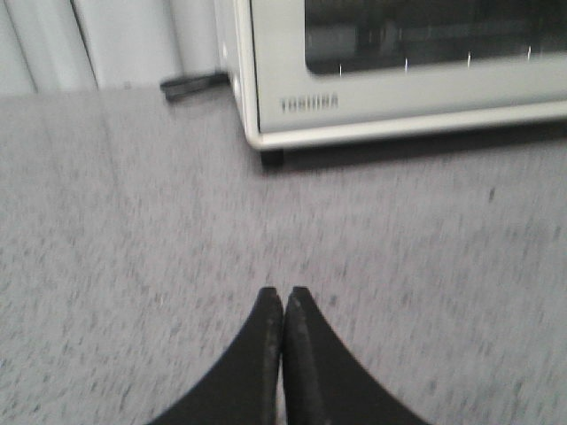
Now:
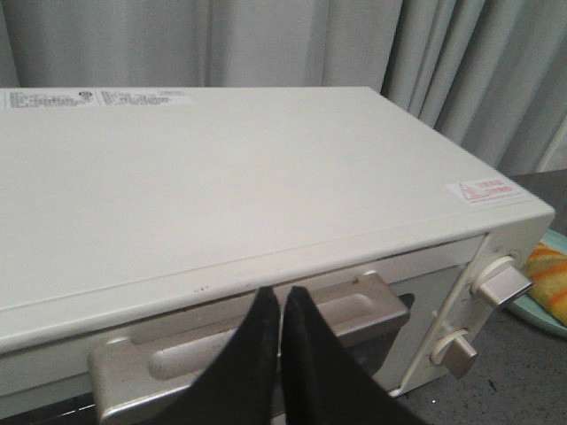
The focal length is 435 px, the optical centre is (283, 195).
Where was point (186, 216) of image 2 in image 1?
out of view
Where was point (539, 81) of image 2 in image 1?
out of view
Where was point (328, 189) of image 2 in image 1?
out of view
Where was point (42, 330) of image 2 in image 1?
out of view
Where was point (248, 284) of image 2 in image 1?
out of view
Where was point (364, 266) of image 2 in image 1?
out of view
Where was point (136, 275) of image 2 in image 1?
out of view
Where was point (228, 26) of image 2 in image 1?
out of view
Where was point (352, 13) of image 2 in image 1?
out of view
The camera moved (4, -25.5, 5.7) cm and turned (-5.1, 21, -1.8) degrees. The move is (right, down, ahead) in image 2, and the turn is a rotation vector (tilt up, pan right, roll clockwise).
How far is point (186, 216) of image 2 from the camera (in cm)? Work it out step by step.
Match in image 1: out of view, so can't triangulate
Depth by eye ~ 20.6 cm
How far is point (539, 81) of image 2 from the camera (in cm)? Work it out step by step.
Match in image 1: out of view, so can't triangulate
Depth by eye ~ 67.3 cm
